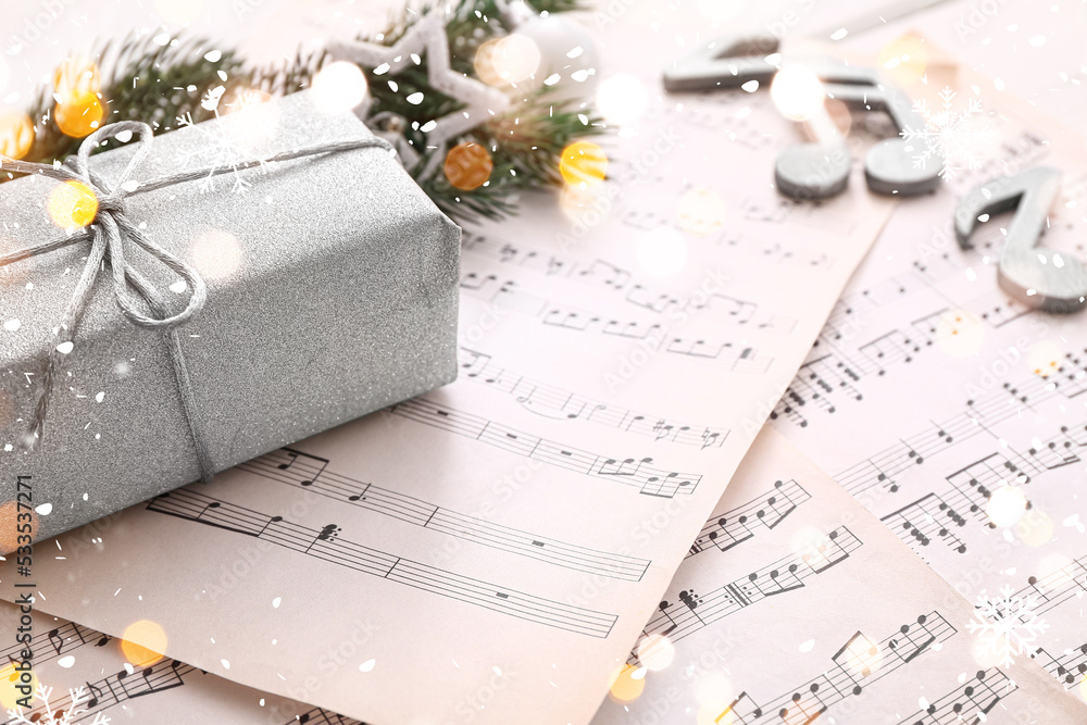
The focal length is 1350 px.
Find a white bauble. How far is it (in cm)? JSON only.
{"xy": [563, 55], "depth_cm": 45.8}
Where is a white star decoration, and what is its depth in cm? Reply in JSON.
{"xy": [435, 74], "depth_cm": 43.1}
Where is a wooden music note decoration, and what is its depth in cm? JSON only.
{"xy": [827, 144], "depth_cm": 47.4}
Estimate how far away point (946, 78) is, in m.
0.499
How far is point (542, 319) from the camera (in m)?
0.429
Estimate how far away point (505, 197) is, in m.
0.466
